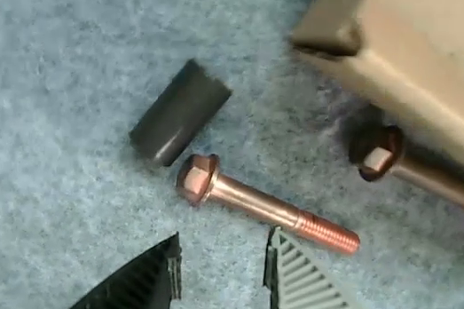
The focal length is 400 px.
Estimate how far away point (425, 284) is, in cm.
16.6
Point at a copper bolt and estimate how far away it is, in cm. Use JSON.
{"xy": [267, 204], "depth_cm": 14.7}
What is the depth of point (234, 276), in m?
0.165
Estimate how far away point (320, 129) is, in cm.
14.4
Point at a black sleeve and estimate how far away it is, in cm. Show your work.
Position in the image: (180, 112)
Edges: (143, 158), (210, 76)
Span in pixels = √((210 - 143)² + (158 - 76)²) = 106 px
Real span ≈ 3.4 cm
Depth = focal length · real span / span in pixels = 400 · 3.4 / 106 = 12.8 cm
